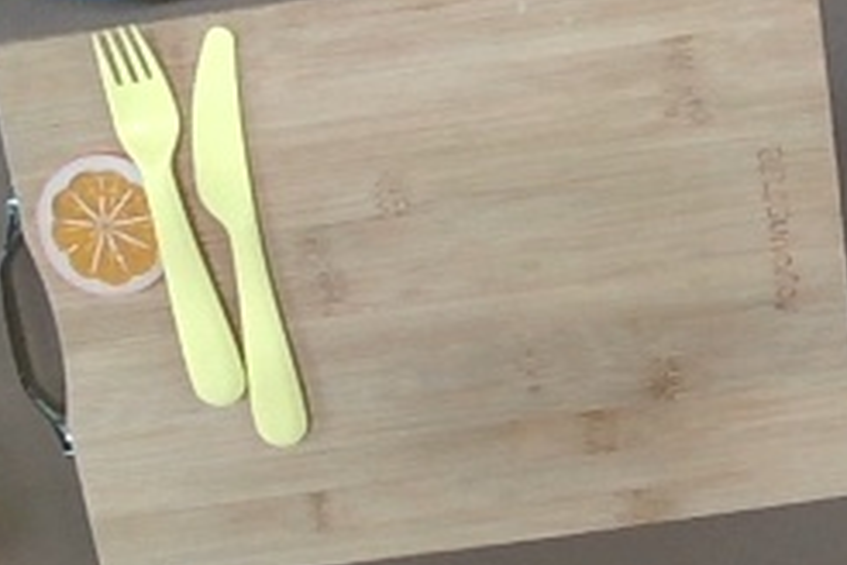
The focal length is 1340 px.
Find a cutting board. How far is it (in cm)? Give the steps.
Position in the image: (514, 232)
Opposite edges: (53, 315), (841, 212)
Size in the image = √((841 − 53)² + (315 − 212)²) = 795 px
True size ≈ 32.3 cm
Distance from the camera = focal length × true size / size in the image = 1340 × 32.3 / 795 = 54.4 cm
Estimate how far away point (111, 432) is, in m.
0.55
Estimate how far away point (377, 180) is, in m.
0.53
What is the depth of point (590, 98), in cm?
52.9
